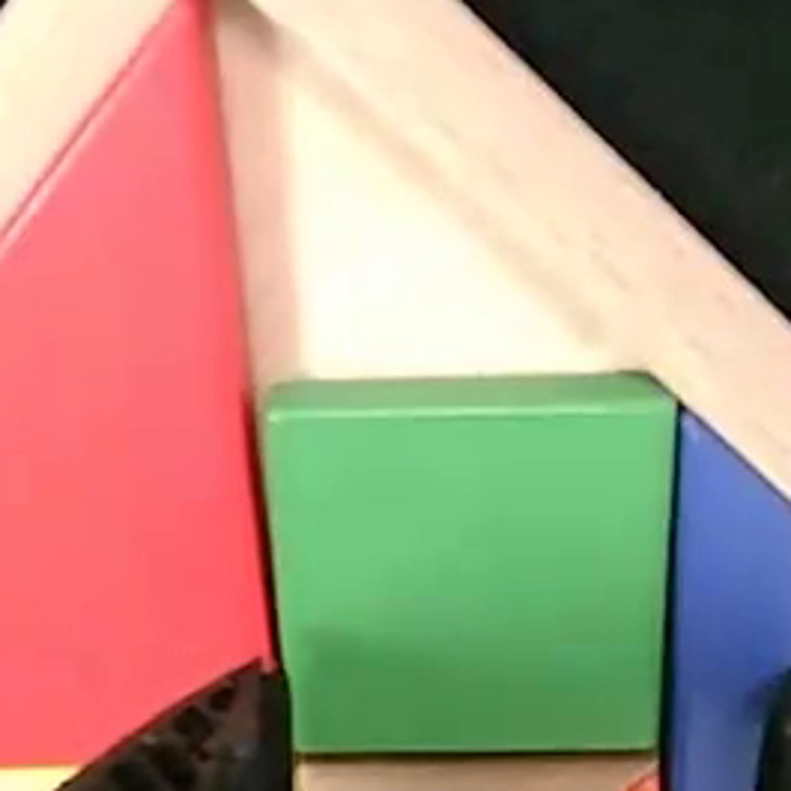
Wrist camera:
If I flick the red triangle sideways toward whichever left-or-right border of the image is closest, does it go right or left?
left
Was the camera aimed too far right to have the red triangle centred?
yes
